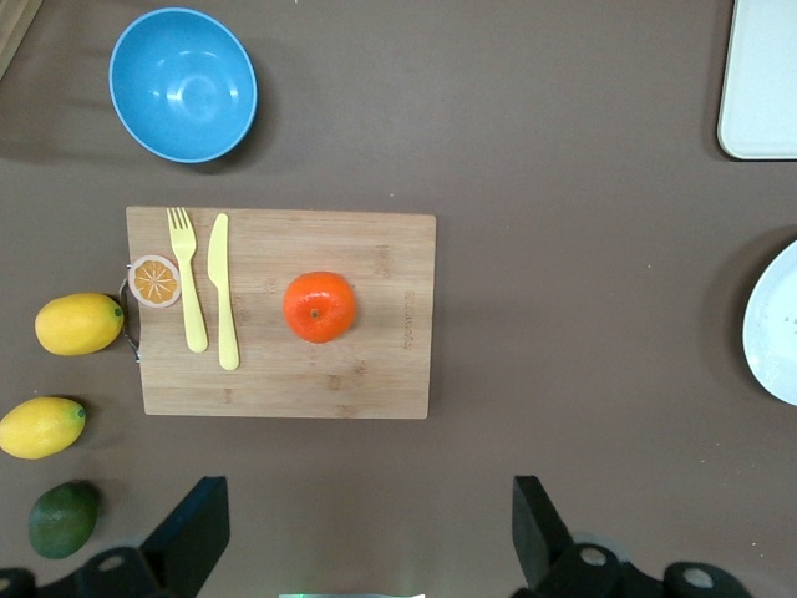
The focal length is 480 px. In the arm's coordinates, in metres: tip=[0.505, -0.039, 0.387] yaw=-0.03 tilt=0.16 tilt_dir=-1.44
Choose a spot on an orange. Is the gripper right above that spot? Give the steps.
Orange: pixel (319, 304)
Where the gripper would land: (383, 276)
Error right in the image: about -0.064 m
Error up in the image: about -0.016 m
Image right, in the arm's axes = (cos(yaw), sin(yaw)) = (cos(-0.03), sin(-0.03)) = (1.000, -0.030)
Image up, in the arm's axes = (-sin(yaw), cos(yaw)) = (0.030, 1.000)
Move = error right * image right + error up * image up = -0.064 * (1.000, -0.030) + (-0.016) * (0.030, 1.000) = (-0.064, -0.014) m
Goal = tip + move = (0.505, -0.039) + (-0.064, -0.014) = (0.441, -0.053) m
Length of the move = sqrt((-0.064)^2 + (-0.014)^2) = 0.066 m
Lined up (within 0.02 m)? 0.066 >= 0.02, so no
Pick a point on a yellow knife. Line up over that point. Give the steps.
Yellow knife: pixel (219, 237)
Where the gripper would land: (383, 276)
Error right in the image: about -0.173 m
Error up in the image: about 0.047 m
Image right, in the arm's axes = (cos(yaw), sin(yaw)) = (cos(-0.03), sin(-0.03)) = (1.000, -0.030)
Image up, in the arm's axes = (-sin(yaw), cos(yaw)) = (0.030, 1.000)
Move = error right * image right + error up * image up = -0.173 * (1.000, -0.030) + 0.047 * (0.030, 1.000) = (-0.172, 0.052) m
Goal = tip + move = (0.505, -0.039) + (-0.172, 0.052) = (0.333, 0.013) m
Length of the move = sqrt((-0.172)^2 + 0.052^2) = 0.180 m
Already lined up (within 0.02 m)? 0.180 >= 0.02, so no
